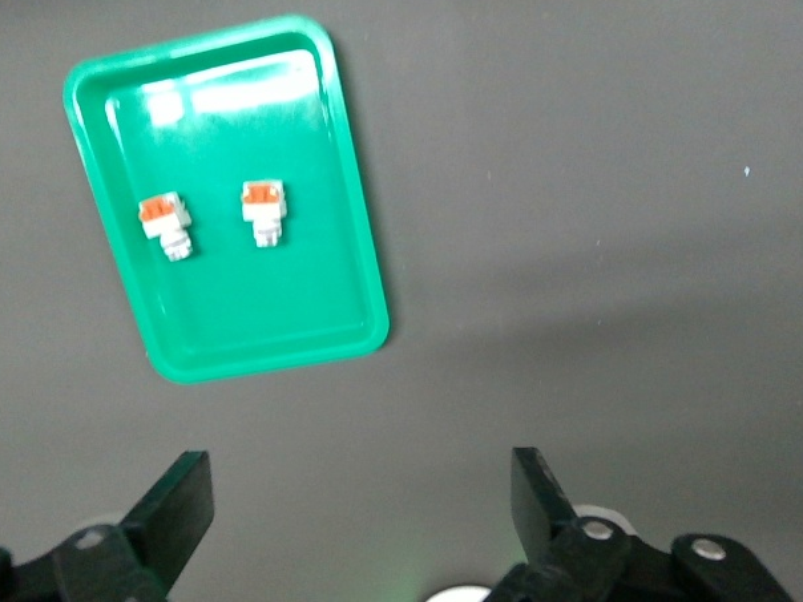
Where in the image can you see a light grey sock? I can't answer that: there isn't a light grey sock in the photo.
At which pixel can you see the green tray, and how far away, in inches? x=354, y=230, 20.0in
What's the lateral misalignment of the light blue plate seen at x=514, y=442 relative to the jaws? This photo doesn't show any light blue plate.
